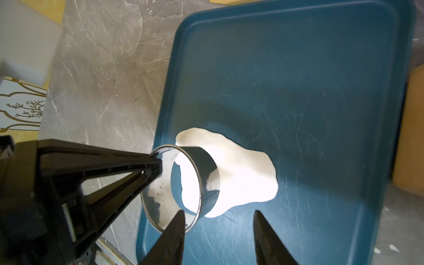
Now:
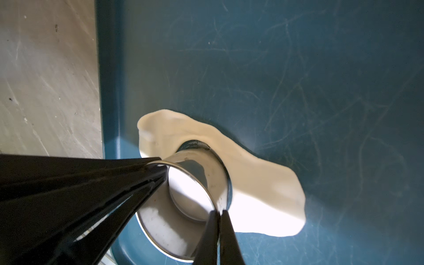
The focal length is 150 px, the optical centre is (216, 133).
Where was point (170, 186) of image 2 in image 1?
hidden
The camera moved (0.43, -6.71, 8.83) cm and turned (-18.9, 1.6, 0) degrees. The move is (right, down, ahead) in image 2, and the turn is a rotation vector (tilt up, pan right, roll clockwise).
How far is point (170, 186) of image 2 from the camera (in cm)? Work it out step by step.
In image 1: hidden, so can't triangulate
Estimated depth ≈ 14.1 cm
